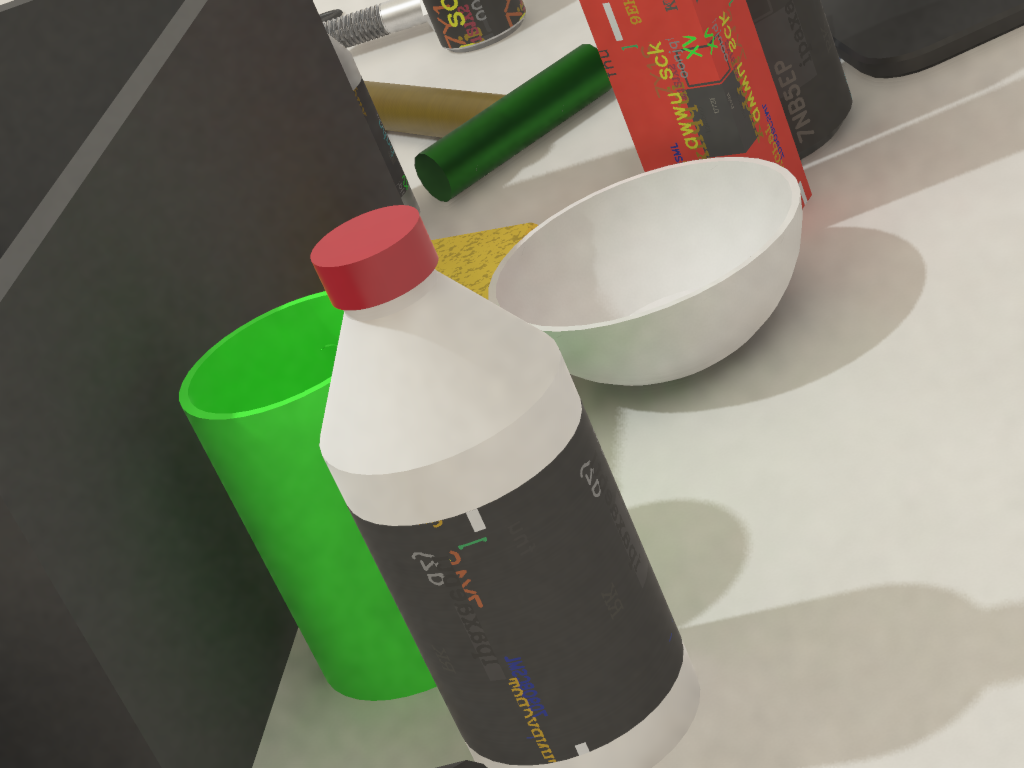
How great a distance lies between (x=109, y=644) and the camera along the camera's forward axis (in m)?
0.570

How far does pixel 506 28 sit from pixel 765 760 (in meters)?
0.679

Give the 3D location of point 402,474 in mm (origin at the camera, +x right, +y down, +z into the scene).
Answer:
(-28, 23, 512)

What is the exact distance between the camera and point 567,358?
2.360 ft

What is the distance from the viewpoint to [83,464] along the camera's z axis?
1.913 feet

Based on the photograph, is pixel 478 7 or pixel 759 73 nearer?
pixel 759 73

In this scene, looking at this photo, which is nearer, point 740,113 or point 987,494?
point 987,494

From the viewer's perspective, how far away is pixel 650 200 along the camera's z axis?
2.617ft

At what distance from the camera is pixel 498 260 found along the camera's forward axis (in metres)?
0.804

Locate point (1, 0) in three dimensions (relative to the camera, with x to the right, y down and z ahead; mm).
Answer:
(-443, -333, 1764)

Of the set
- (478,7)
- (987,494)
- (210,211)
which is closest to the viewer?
(987,494)

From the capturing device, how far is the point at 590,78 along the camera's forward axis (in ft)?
3.286

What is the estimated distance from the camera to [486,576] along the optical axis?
0.525 meters

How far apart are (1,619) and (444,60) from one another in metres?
0.662

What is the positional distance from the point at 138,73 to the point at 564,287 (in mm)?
184

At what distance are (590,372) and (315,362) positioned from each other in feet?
0.373

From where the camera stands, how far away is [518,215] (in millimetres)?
929
